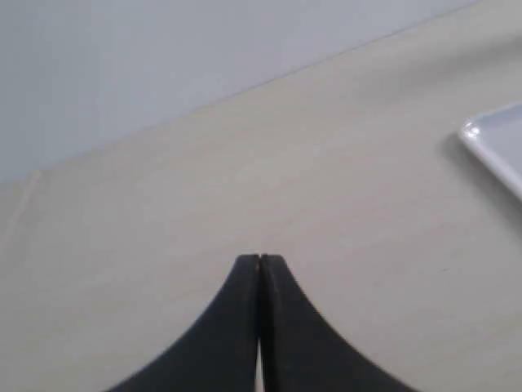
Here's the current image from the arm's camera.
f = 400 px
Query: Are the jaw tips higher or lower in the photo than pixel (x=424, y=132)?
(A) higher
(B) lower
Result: (B)
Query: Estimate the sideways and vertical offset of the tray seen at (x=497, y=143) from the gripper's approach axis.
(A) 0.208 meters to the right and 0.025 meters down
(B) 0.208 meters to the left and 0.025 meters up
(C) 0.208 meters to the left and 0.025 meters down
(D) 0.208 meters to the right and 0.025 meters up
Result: (A)
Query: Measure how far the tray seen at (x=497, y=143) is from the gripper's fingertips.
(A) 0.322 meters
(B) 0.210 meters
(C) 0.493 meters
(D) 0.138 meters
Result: (A)
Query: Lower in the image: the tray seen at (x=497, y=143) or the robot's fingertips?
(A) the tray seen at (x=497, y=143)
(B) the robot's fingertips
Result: (B)
